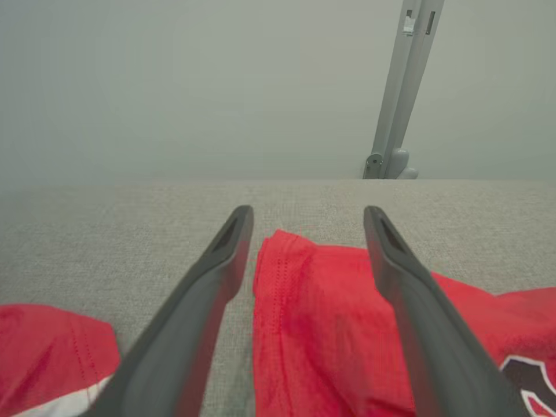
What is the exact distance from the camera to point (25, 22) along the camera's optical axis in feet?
1.28

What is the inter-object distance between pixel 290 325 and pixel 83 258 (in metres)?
0.15

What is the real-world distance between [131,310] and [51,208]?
145 mm

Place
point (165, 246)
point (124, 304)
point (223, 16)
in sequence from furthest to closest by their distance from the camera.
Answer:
point (223, 16)
point (165, 246)
point (124, 304)

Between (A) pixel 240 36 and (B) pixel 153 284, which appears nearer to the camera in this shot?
(B) pixel 153 284

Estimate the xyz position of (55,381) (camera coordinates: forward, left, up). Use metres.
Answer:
(0.137, 0.104, -0.082)

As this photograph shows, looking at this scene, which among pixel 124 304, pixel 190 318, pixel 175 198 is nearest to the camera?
pixel 190 318

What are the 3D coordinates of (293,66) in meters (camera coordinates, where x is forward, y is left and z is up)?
(0.450, -0.026, 0.231)

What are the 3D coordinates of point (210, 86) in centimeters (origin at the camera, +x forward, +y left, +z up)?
(47.0, 11.0, 20.2)

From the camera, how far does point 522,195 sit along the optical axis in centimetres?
24.9

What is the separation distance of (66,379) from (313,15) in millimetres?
480

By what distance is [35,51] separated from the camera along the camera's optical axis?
0.42 metres

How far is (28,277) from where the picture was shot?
7.69 inches

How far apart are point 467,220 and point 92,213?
311mm

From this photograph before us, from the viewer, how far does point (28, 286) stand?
0.624 feet

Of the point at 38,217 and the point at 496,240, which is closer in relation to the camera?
the point at 496,240

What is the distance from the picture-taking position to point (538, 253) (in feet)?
0.62

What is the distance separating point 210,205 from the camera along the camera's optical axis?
0.25 meters

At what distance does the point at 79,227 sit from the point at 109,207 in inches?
1.14

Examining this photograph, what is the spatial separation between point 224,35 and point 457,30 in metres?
0.37

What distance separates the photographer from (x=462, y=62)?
44.3 cm

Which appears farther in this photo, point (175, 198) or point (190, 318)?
point (175, 198)

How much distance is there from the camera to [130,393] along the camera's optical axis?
0.179 ft
